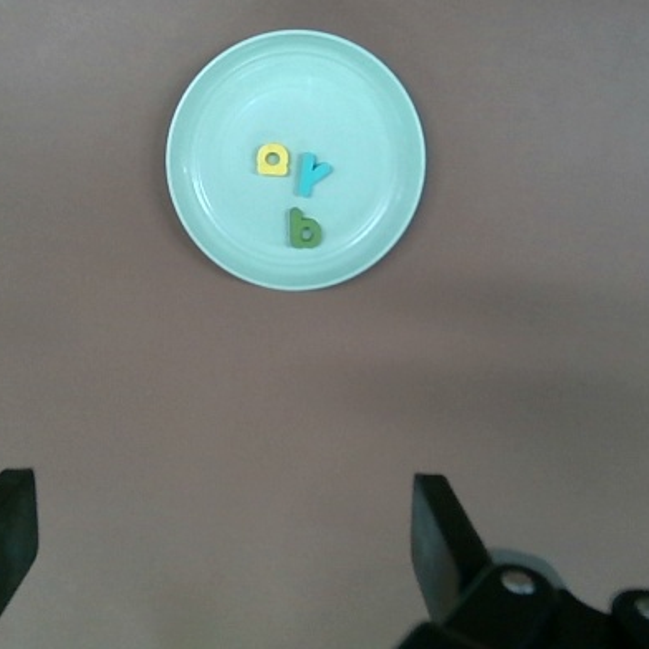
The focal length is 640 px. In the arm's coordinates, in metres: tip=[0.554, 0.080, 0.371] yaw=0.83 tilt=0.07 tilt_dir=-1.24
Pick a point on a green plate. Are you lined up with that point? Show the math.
Green plate: at (295, 214)
Spot straight below the gripper: (270, 247)
Gap right in the image ~ 0.021 m
Gap up in the image ~ 0.027 m
Image right, in the arm's axes = (cos(yaw), sin(yaw)) = (cos(0.83), sin(0.83)) = (0.675, 0.738)
Image up, in the arm's axes = (-sin(yaw), cos(yaw)) = (-0.738, 0.675)
Move = gap right * image right + gap up * image up = 0.021 * (0.675, 0.738) + 0.027 * (-0.738, 0.675) = (-0.006, 0.034) m
New position = tip + move = (0.554, 0.080) + (-0.006, 0.034) = (0.548, 0.114) m
Distance to move = sqrt((-0.006)**2 + 0.034**2) = 0.035 m
Lined up (within 0.02 m)? 0.035 >= 0.02, so no
